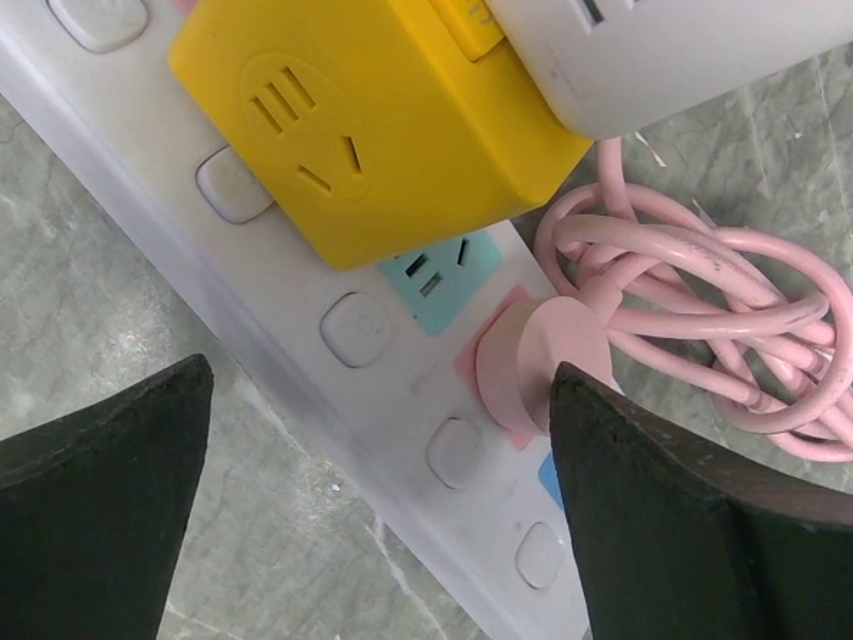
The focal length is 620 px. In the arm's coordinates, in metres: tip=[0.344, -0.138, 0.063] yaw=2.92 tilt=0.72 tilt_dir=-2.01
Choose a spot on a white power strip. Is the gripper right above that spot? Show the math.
White power strip: pixel (396, 420)
Spot straight below the gripper: (380, 371)
Offset right in the image ≈ 0.003 m
Offset up in the image ≈ -0.010 m
Image right, in the arm's axes = (cos(yaw), sin(yaw)) = (cos(2.92), sin(2.92)) = (-0.976, 0.220)
Image up, in the arm's axes = (-sin(yaw), cos(yaw)) = (-0.220, -0.976)
Move = offset right × image right + offset up × image up = 0.003 × (-0.976, 0.220) + (-0.010) × (-0.220, -0.976) = (-0.001, 0.010) m
New position = tip + move = (0.344, -0.138) + (-0.001, 0.010) = (0.343, -0.128) m
Distance to move = √((-0.001)² + 0.010²) = 0.010 m
Lined up (within 0.02 m)? 0.010 < 0.02, so yes
